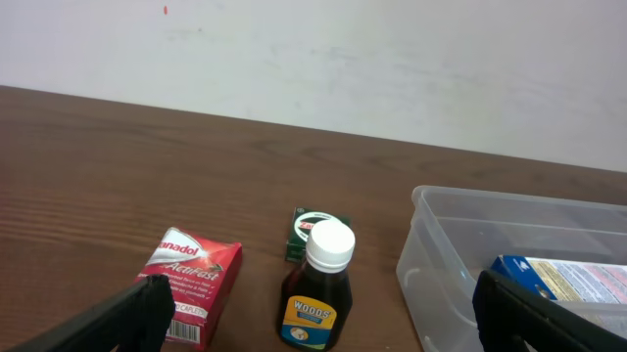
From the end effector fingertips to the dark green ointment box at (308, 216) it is 24.9cm.
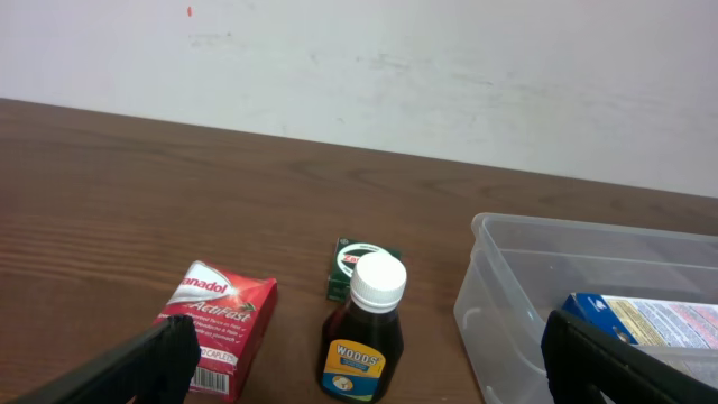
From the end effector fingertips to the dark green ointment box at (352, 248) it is 24.9cm.
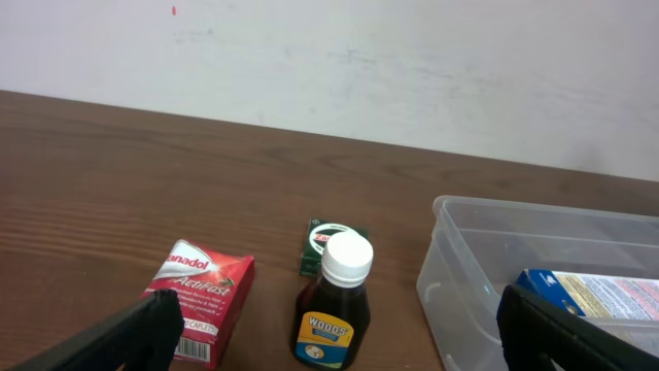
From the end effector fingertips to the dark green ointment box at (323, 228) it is 24.9cm.
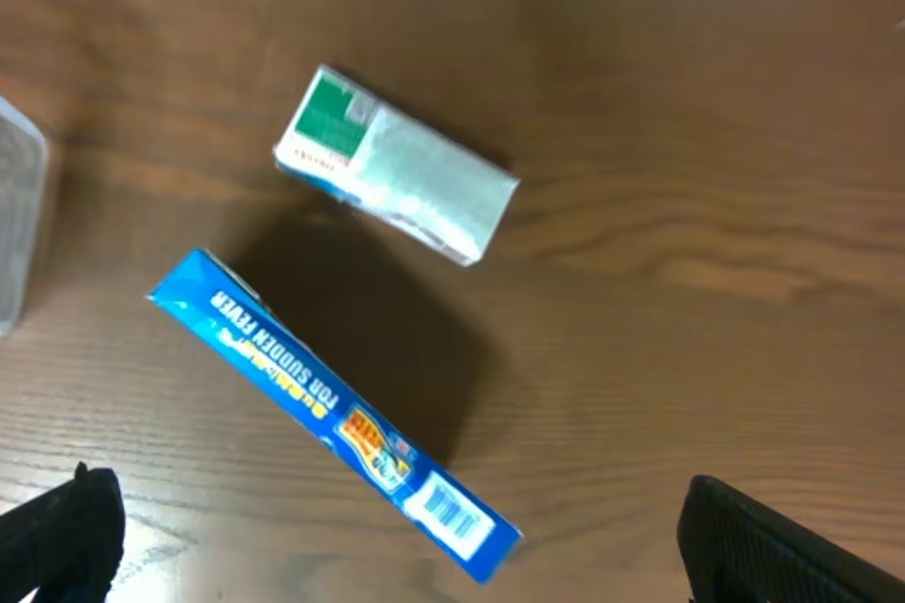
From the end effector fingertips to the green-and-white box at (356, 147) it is 22.4cm.
